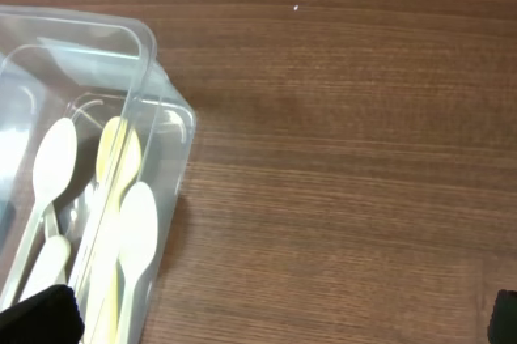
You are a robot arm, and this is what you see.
<question>Work out how much the end effector should move sideways and vertically to point at the container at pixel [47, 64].
A: 0.168 meters to the right / 0.004 meters up
B: 0.168 meters to the left / 0.004 meters up</question>
<answer>B</answer>
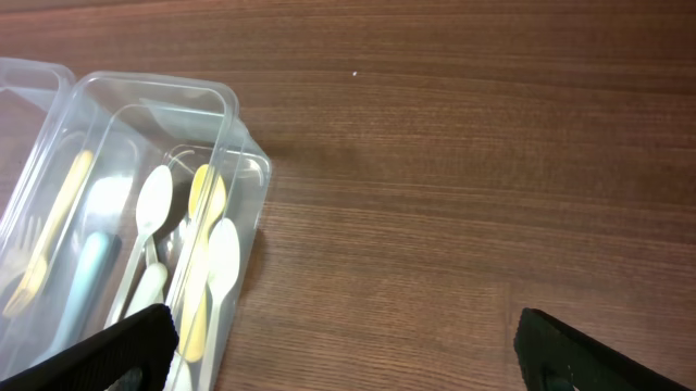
<question>Work out how much the end effector should move sideways and vertically to point at the container at pixel [138, 123].
A: 0.177 meters to the left / 0.002 meters up
B: 0.177 meters to the right / 0.002 meters up</question>
<answer>A</answer>
